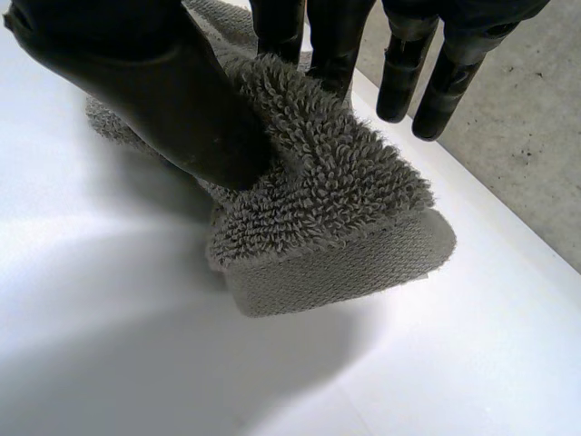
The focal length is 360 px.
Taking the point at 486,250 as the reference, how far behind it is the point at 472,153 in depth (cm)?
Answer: 17.2 centimeters
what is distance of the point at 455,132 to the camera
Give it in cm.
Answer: 61.5 centimeters
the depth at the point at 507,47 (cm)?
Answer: 55.2 centimeters
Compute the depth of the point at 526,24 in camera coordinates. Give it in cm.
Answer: 53.4 centimeters
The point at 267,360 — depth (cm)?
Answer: 24.0 centimeters
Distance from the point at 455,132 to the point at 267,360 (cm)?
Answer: 53.9 centimeters
